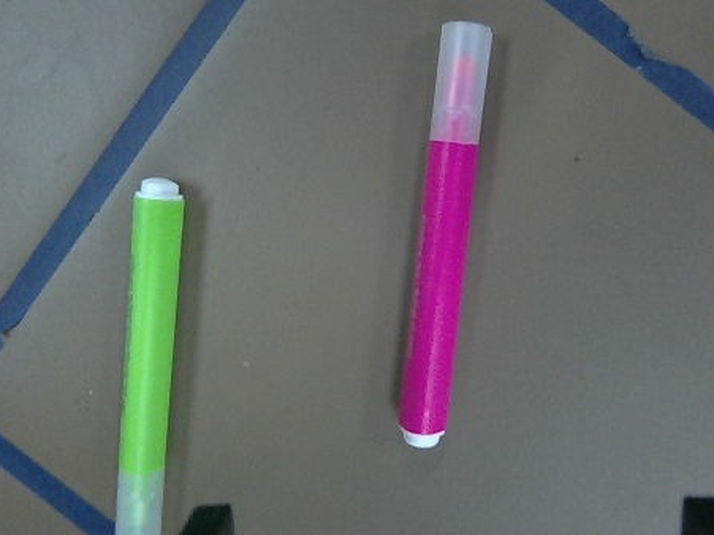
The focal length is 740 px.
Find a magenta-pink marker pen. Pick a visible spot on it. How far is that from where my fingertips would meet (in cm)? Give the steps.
Where the fingertips would meet: pixel (453, 518), depth ≈ 16.0 cm
Magenta-pink marker pen: pixel (442, 276), depth ≈ 22.3 cm
Forward = object depth - fingertip depth = 22.3 - 16.0 = 6.3 cm
Right of the fingertips ≈ 0.1 cm
Down from the fingertips ≈ -5.1 cm
Straight-line distance = √(forward² + right² + down²) = √(6.3² + 0.1² + (-5.1)²) = 8.1 cm
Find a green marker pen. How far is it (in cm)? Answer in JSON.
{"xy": [151, 380], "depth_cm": 23.9}
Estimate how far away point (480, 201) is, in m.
0.233
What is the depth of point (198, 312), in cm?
24.7
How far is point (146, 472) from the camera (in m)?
0.243
